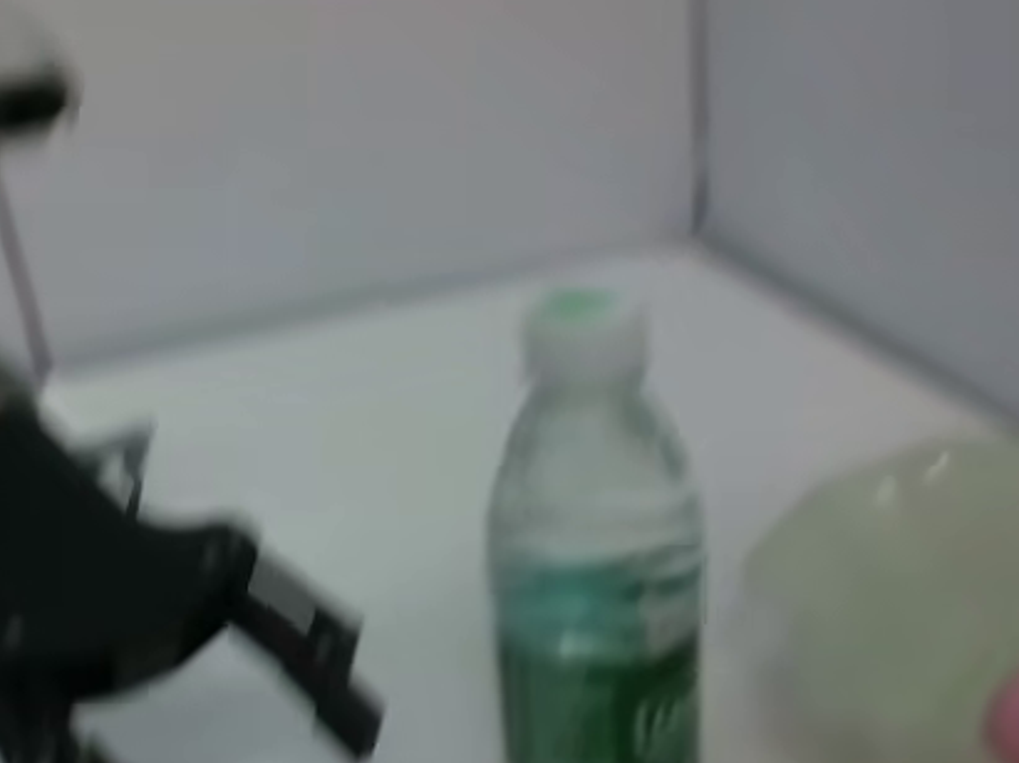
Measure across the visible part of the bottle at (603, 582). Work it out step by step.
Real size ≈ 5.8 cm
Edges: (492, 582), (700, 582)
Apparent size = 700 − 492 = 208 px
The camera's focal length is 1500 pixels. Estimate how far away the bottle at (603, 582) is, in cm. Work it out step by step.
Depth = focal length × real size / apparent size = 1500 × 5.8 / 208 = 41.8 cm
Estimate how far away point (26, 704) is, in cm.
37.7
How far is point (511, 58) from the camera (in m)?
0.825
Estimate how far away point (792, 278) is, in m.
0.813
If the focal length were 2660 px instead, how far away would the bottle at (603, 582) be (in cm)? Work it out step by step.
Depth = focal length × real size / apparent size = 2660 × 5.8 / 208 = 74.2 cm
